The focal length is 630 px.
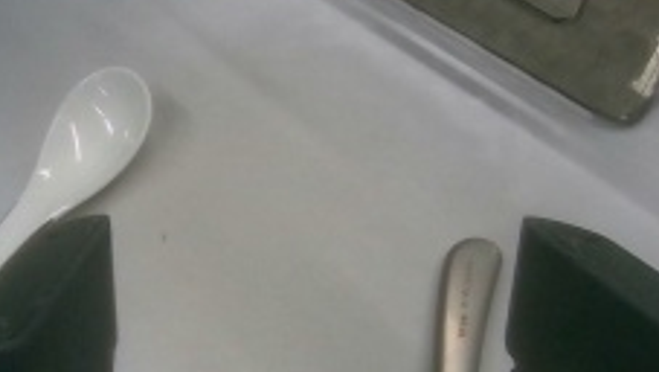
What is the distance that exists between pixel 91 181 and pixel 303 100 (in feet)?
0.306

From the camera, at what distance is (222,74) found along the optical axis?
278 millimetres

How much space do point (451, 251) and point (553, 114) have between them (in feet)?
0.255

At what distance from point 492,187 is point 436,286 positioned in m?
0.047

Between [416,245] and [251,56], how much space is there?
0.385ft

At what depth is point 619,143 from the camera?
0.253 meters

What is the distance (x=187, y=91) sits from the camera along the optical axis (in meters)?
0.272

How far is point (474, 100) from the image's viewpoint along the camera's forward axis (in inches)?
10.53

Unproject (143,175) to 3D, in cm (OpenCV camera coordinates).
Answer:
(-7.4, -0.4, 24.5)

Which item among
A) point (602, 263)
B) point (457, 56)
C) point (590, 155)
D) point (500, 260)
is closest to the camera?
point (602, 263)

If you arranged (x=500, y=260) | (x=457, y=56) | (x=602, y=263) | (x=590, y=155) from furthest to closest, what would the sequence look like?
(x=457, y=56), (x=590, y=155), (x=500, y=260), (x=602, y=263)

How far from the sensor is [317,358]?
0.203 m

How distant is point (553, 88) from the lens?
0.266 m

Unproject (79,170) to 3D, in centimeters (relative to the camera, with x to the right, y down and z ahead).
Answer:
(-9.6, -0.6, 23.3)

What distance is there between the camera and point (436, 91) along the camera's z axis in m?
0.270

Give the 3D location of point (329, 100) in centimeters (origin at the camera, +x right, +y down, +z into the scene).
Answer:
(-0.1, -3.6, 26.8)

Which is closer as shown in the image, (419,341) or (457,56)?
(419,341)

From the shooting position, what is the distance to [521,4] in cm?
25.3

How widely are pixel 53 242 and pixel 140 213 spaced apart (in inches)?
6.11

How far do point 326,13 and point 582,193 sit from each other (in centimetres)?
13.8

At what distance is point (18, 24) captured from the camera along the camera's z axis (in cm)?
30.0

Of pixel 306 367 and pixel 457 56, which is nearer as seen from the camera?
pixel 306 367

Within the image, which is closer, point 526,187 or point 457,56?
point 526,187
